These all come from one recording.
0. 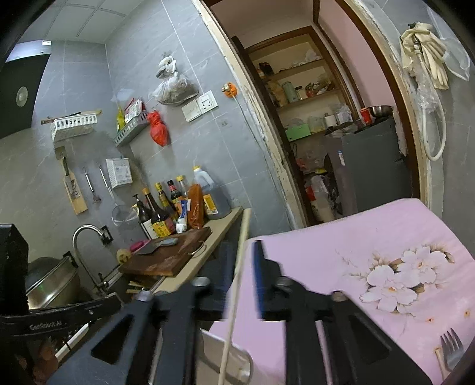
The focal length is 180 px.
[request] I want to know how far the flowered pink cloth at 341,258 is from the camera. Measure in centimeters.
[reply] 29.6 cm
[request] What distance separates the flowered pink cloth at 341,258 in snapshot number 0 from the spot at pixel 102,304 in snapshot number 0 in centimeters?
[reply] 37.7 cm
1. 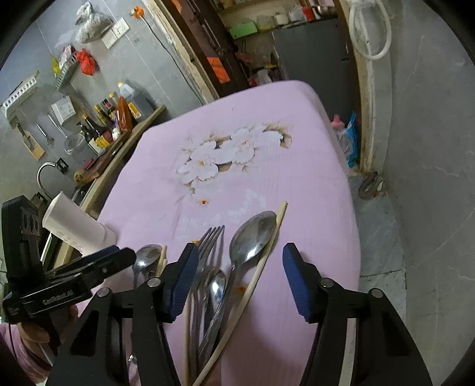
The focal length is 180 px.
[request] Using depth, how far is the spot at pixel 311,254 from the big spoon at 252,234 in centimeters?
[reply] 5.0 cm
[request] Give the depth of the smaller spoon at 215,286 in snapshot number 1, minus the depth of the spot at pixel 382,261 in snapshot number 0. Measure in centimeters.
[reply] -8.8 cm
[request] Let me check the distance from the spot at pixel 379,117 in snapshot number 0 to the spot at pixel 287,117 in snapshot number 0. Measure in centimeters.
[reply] 111.5 cm
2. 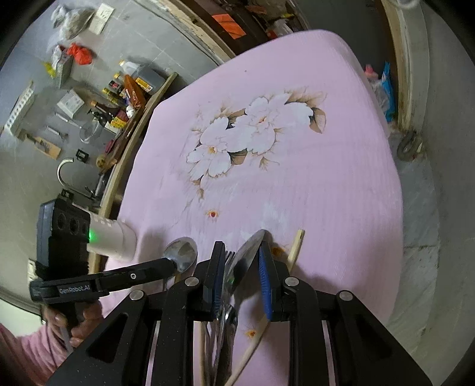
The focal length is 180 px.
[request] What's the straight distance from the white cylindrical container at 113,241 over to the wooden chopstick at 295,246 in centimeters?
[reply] 27.1 cm
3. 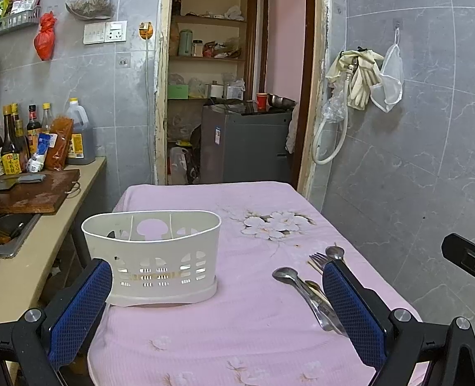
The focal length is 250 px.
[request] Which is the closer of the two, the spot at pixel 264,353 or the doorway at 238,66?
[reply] the spot at pixel 264,353
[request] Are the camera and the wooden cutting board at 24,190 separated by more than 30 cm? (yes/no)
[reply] yes
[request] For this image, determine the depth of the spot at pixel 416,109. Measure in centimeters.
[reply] 69.8 cm
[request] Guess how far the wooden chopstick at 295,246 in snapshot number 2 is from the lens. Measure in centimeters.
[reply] 11.5 cm
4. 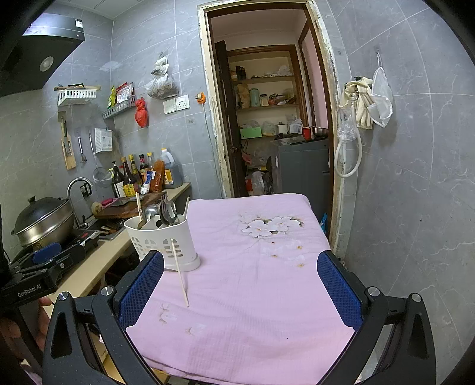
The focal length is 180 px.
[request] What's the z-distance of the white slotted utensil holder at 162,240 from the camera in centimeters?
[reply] 37.6 cm
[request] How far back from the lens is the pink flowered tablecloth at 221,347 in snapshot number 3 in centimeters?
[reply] 27.9 cm
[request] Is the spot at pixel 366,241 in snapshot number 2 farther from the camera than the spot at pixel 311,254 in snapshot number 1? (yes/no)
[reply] no
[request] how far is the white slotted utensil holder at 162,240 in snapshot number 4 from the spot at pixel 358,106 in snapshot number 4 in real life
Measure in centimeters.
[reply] 95.3 cm
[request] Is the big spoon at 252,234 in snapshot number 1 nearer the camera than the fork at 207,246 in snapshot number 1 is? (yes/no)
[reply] yes
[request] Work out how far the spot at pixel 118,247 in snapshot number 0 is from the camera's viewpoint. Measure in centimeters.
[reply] 73.9 cm
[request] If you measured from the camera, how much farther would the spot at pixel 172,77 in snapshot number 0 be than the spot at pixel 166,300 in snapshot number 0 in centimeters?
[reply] 57.2 cm
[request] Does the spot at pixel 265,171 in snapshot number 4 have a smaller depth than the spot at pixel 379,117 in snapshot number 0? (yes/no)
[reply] no
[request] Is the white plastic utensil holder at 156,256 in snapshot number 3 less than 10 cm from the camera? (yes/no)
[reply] no
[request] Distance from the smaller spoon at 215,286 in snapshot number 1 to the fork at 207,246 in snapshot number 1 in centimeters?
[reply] 4.1 cm
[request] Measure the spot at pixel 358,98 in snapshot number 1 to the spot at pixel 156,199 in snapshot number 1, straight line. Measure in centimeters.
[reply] 95.8 cm
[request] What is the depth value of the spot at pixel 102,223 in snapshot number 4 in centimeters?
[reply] 78.9 cm
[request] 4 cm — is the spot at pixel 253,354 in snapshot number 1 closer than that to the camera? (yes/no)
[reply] no
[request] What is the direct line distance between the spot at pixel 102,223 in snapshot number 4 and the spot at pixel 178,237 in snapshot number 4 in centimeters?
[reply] 74.1 cm
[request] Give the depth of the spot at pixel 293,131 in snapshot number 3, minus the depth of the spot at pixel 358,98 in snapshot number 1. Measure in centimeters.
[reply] 83.5 cm
